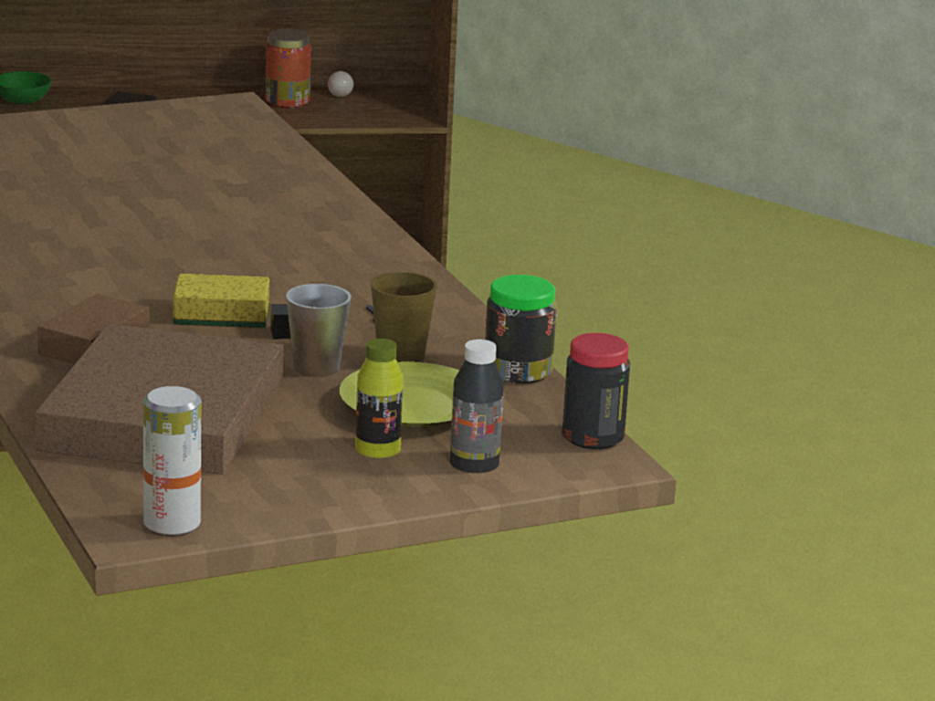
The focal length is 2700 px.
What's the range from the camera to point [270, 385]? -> approximately 9.2ft
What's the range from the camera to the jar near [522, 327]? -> approximately 9.3ft
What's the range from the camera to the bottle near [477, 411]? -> approximately 8.7ft
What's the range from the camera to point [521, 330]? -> approximately 9.4ft
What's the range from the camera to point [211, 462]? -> approximately 8.7ft
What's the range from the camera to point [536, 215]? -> approximately 18.6ft
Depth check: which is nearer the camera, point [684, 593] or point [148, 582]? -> point [148, 582]
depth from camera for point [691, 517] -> approximately 14.5ft
